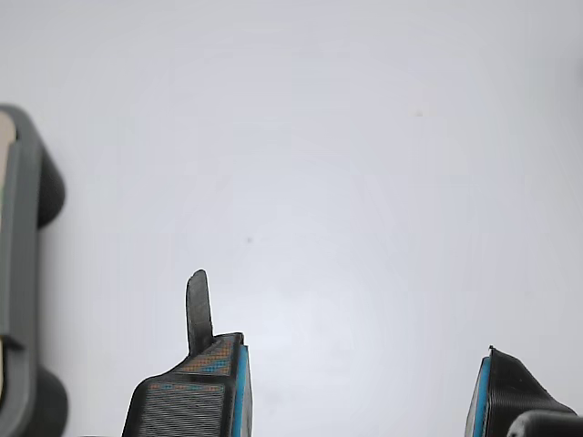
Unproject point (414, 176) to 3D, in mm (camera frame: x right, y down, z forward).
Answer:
(60, -31, 332)

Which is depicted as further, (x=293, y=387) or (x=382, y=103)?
(x=382, y=103)

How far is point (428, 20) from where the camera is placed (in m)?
0.39

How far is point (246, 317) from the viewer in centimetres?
29.7

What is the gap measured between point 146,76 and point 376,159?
148 millimetres

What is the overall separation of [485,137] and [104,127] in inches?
8.68

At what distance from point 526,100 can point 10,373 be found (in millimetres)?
324

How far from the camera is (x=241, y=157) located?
0.34m

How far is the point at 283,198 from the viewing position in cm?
32.5

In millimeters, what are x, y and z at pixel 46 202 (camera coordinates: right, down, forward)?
(-134, -16, 305)

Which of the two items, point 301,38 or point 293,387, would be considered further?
point 301,38

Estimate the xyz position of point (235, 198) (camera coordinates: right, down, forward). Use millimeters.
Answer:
(-34, -18, 325)

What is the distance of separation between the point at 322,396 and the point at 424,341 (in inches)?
2.18

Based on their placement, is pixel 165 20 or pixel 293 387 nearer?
pixel 293 387

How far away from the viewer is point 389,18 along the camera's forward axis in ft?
1.26

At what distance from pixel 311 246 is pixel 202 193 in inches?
2.51

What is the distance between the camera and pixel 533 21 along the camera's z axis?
1.284 ft

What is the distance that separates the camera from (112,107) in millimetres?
350

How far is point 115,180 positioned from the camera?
0.33 m

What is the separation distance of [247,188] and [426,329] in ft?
0.38

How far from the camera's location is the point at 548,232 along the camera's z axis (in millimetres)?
318
